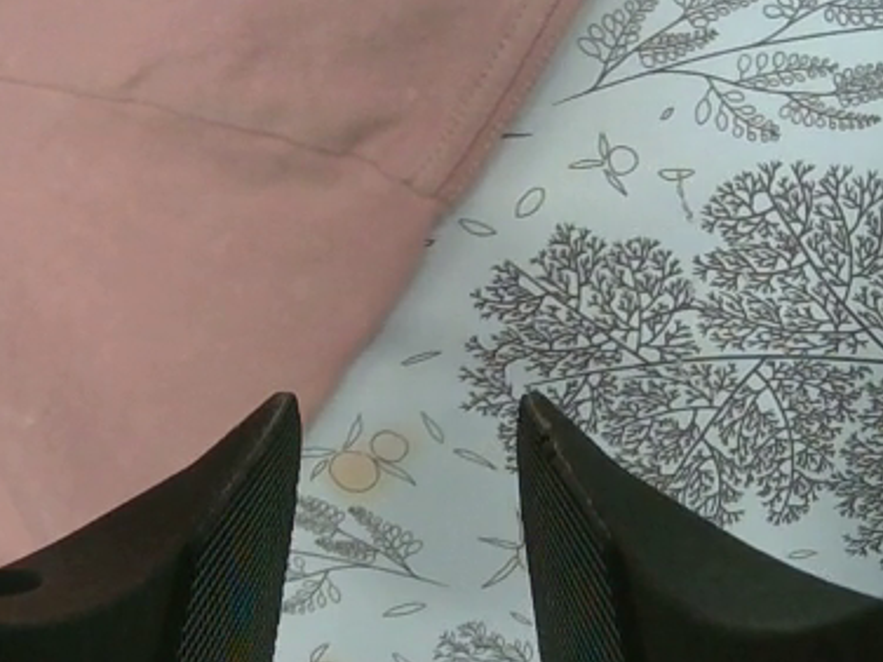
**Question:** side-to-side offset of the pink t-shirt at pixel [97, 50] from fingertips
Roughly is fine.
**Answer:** left: 0.06 m

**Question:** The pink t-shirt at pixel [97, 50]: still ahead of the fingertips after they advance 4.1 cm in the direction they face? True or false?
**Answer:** true

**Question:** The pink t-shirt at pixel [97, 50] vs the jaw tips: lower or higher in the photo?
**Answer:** higher

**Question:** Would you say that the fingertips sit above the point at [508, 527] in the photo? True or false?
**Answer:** true

